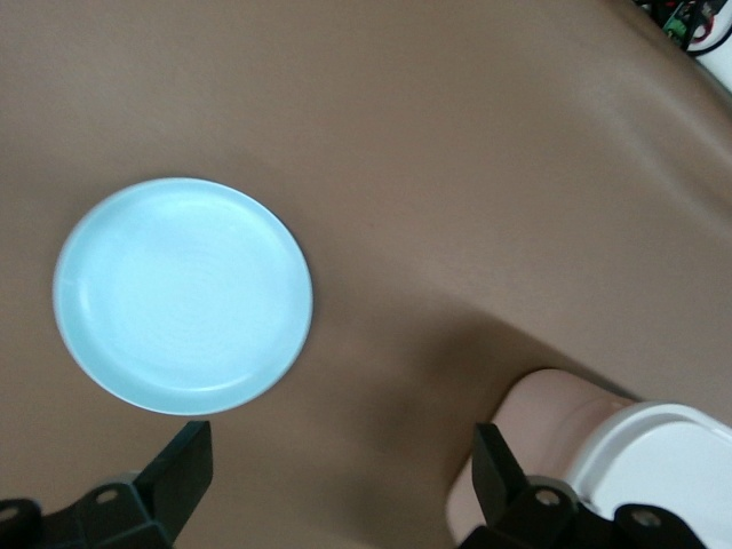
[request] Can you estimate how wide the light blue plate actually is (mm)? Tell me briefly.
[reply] 188 millimetres or so.
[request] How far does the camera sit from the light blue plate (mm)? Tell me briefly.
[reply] The depth is 351 millimetres.
